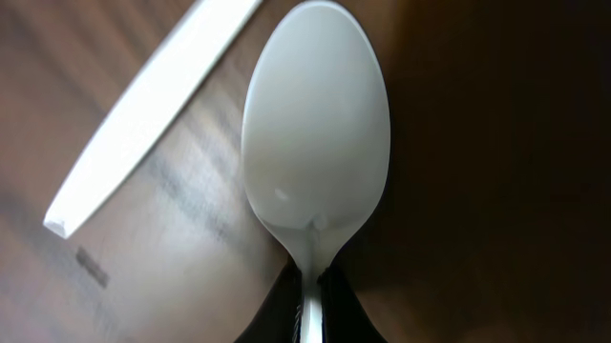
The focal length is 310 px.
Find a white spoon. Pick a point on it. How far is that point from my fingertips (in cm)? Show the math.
Where the fingertips would meet: at (305, 281), depth ≈ 9.5 cm
White spoon: at (317, 128), depth ≈ 7.7 cm
Ahead = object depth − fingertip depth = 7.7 − 9.5 = -1.8 cm
Right of the fingertips ≈ 0.3 cm
Down from the fingertips ≈ -4.5 cm
Straight-line distance = √(ahead² + right² + down²) = √((-1.8)² + 0.3² + (-4.5)²) = 4.9 cm
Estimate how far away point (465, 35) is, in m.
0.071
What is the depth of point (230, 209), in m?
0.088
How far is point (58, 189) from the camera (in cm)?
8.7
